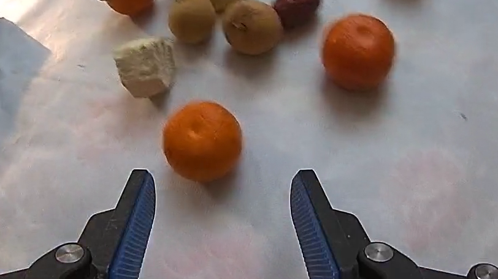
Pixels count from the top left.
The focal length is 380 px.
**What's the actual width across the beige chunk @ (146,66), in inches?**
1.0 inches.

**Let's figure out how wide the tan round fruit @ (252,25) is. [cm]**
2.7 centimetres.

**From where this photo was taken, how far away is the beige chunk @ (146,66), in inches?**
6.5 inches.

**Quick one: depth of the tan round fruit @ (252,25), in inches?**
6.6 inches.

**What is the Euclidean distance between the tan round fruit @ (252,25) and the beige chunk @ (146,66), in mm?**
50 millimetres.

